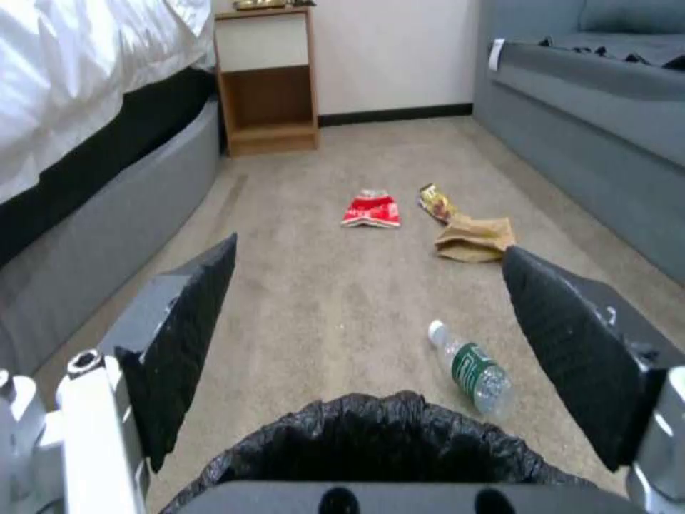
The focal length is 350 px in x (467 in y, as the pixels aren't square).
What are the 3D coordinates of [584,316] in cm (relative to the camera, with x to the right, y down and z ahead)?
(6.4, 1.2, 9.2)

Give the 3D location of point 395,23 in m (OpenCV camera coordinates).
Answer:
(0.253, -0.837, 1.683)

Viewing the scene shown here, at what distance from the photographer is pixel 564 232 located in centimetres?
92.7

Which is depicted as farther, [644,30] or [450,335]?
[644,30]

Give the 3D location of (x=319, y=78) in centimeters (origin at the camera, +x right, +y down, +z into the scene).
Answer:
(-12.1, -66.2, 175.0)

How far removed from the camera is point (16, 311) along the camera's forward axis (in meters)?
0.60

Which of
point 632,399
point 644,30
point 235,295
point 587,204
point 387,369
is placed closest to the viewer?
point 632,399

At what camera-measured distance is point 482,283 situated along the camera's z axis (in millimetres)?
784

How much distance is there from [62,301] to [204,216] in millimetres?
473

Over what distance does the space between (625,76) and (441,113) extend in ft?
3.47

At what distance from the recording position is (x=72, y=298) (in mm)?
705

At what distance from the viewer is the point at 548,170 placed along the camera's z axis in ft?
3.79

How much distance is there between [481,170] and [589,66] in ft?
1.33

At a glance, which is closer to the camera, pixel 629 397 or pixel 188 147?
pixel 629 397

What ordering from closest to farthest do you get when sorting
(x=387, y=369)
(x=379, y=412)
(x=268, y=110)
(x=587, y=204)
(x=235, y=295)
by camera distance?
(x=379, y=412), (x=387, y=369), (x=235, y=295), (x=587, y=204), (x=268, y=110)

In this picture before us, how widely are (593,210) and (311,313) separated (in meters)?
0.81

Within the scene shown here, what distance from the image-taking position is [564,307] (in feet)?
0.32

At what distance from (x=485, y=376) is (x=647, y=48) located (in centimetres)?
85.9

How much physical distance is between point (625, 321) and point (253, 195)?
1.21 metres

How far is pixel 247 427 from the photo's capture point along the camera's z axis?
547 millimetres

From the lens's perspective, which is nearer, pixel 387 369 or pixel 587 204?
pixel 387 369

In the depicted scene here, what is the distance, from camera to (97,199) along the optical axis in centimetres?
75.2

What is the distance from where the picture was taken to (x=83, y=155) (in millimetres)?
704
